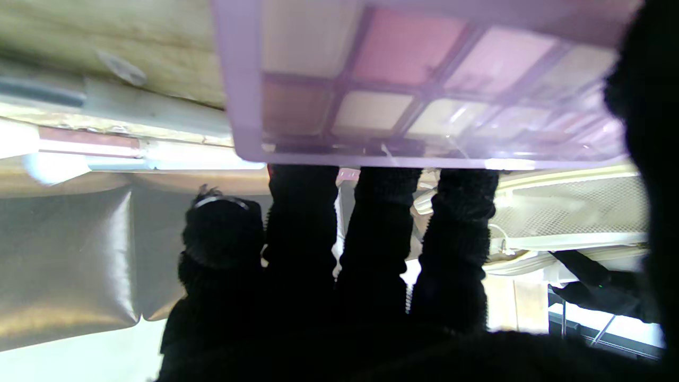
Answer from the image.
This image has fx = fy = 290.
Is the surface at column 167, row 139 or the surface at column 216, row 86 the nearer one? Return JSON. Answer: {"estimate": "surface at column 216, row 86"}
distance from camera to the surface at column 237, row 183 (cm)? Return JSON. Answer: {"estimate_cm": 54.3}
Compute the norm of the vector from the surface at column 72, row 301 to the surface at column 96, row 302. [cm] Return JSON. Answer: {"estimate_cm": 2.6}
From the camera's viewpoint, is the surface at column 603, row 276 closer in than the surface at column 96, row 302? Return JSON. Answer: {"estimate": true}
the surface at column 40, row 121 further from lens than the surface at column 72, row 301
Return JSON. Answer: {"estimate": false}
